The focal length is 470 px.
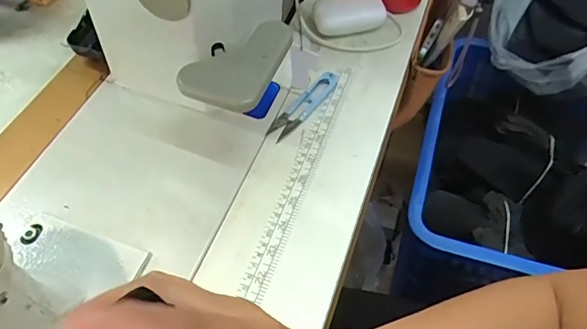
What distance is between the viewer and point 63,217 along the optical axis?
0.40m

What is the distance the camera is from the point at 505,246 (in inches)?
24.12

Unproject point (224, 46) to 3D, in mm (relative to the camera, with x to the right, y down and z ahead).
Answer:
(-60, -103, 409)

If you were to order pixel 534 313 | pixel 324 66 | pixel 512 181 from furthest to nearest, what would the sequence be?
pixel 512 181 → pixel 324 66 → pixel 534 313

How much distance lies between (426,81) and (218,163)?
28.5cm

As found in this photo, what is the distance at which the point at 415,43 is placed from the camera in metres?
0.53

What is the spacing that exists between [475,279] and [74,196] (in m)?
0.50

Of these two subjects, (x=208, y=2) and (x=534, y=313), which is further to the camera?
(x=208, y=2)

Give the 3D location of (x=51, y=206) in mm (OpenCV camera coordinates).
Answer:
(-201, 35, 400)

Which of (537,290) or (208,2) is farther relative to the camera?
(208,2)

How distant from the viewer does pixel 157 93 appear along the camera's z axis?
0.47m

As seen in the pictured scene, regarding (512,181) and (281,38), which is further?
(512,181)

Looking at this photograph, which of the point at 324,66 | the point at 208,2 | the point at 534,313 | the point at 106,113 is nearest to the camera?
the point at 534,313

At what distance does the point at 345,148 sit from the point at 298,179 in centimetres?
5.9

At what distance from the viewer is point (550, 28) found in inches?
24.68

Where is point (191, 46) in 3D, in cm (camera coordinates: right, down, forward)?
(-8.6, -10.0, 39.7)

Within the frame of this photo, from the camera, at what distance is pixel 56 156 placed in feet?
1.41

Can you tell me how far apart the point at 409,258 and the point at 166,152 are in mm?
395

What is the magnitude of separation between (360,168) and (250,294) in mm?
154

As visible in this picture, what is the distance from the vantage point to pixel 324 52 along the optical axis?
0.53 meters

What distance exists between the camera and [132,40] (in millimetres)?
417

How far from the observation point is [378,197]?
1.23 metres

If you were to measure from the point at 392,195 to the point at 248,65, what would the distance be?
3.107 feet
